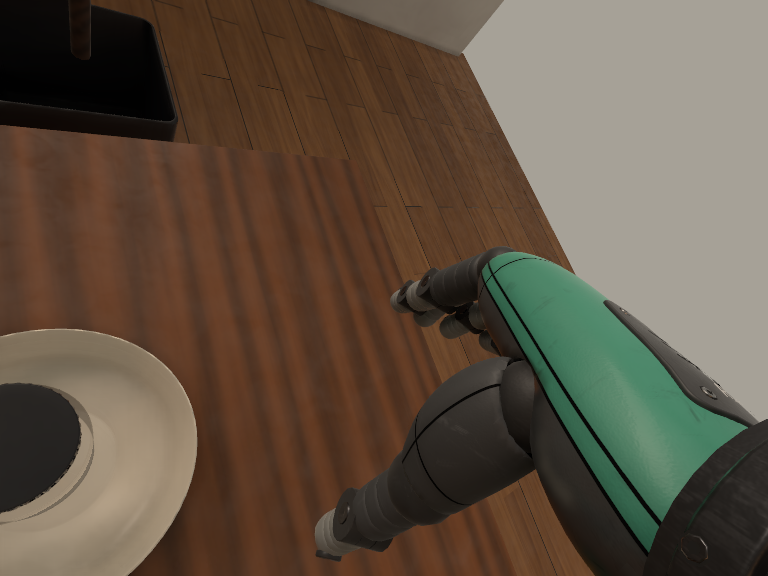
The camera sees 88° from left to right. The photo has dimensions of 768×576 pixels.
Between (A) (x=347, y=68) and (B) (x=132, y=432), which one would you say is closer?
(B) (x=132, y=432)

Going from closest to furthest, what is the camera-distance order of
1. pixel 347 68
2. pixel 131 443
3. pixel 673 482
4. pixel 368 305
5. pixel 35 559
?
pixel 673 482 → pixel 35 559 → pixel 131 443 → pixel 368 305 → pixel 347 68

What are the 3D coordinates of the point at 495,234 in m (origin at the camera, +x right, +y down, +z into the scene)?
(0.663, -0.318, 2.351)

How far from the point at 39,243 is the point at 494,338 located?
0.497m

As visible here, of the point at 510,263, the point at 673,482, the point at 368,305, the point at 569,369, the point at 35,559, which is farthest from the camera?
the point at 368,305

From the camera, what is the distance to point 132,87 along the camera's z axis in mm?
1310

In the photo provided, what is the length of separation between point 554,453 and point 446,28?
333.1cm

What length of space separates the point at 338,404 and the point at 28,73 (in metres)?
1.407

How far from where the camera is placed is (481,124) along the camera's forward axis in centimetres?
283.9

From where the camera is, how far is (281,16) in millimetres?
2079

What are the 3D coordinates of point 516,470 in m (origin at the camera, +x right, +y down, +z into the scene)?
(0.032, 0.043, 0.094)

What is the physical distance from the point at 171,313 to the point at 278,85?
172.5cm

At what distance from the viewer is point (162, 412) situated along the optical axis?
0.392m

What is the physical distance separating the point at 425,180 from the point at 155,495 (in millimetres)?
2032

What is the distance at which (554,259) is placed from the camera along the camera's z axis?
2.618m

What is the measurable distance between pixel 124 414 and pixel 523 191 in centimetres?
280.3

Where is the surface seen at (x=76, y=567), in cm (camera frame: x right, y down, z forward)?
(-25.0, 22.7, 32.1)

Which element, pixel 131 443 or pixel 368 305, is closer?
pixel 131 443

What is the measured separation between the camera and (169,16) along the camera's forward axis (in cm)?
166.2

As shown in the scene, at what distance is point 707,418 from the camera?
0.231 ft

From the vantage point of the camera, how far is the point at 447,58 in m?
2.978

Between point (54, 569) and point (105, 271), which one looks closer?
point (54, 569)

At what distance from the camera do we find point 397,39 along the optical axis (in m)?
2.671
